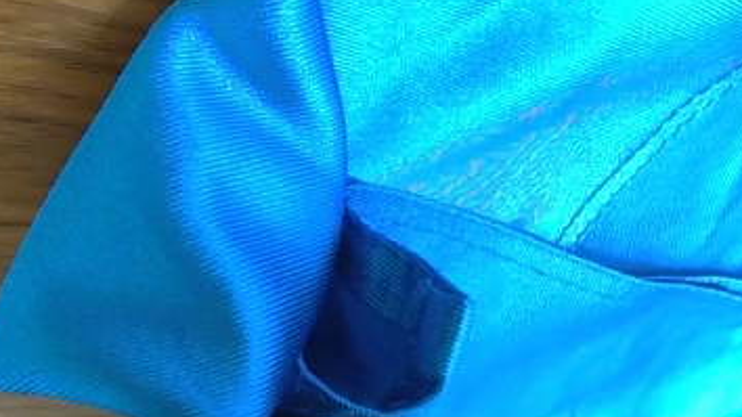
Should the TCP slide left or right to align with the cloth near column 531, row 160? right
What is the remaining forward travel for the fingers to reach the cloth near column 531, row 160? 29 mm
